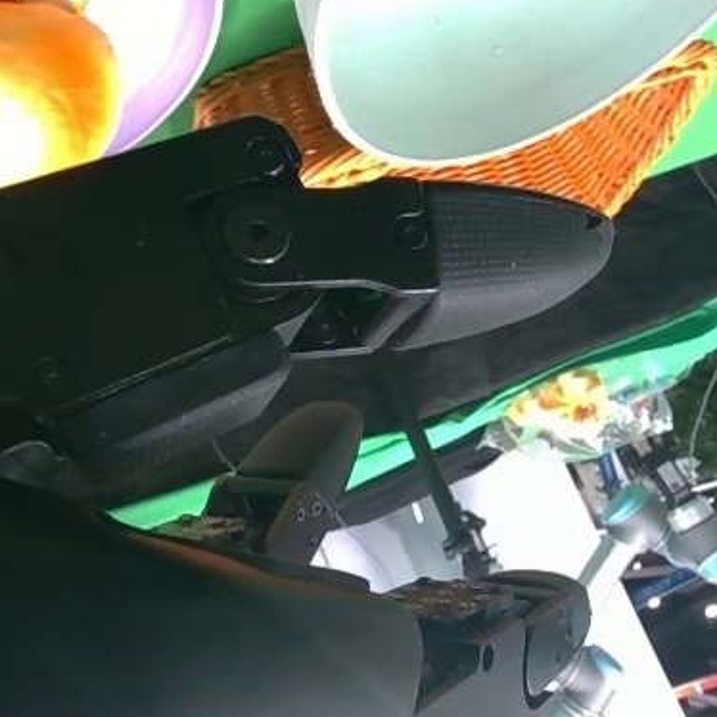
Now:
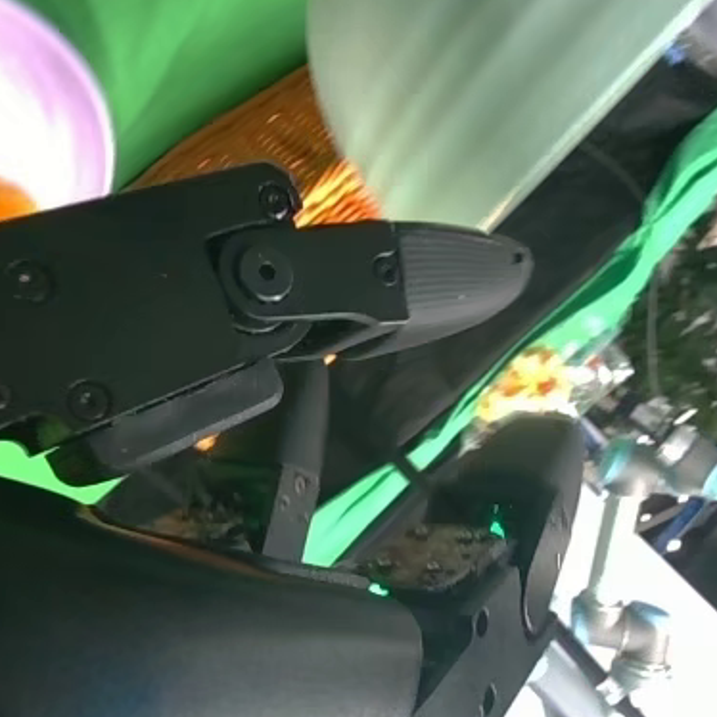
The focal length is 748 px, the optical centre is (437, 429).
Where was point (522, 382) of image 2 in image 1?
[563, 400]
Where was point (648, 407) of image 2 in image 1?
[677, 467]
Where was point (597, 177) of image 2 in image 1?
[710, 226]
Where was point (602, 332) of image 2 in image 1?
[659, 378]
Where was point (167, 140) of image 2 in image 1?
[284, 38]
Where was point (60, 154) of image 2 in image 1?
[168, 11]
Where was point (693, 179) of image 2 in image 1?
out of view
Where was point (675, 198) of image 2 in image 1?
out of view
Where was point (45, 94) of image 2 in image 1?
out of view
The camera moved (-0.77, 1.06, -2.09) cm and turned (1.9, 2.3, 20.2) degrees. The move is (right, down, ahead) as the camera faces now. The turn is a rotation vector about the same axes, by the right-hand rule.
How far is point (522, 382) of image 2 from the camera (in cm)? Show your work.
In image 1: (563, 400)
Lens distortion: small
With the camera's turn undone = (563, 400) rotated by (-1.9, -2.3, -20.2) degrees = (519, 388)
Disparity in y = 388 - 382 = 6 px, too small to triangulate
Estimated depth ~ 107.3 cm
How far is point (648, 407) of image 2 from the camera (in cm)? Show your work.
In image 1: (677, 467)
Lens distortion: small
With the camera's turn undone = (677, 467) rotated by (-1.9, -2.3, -20.2) degrees = (648, 412)
Disparity in y = 412 - 407 = 5 px, too small to triangulate
Estimated depth ~ 127.1 cm
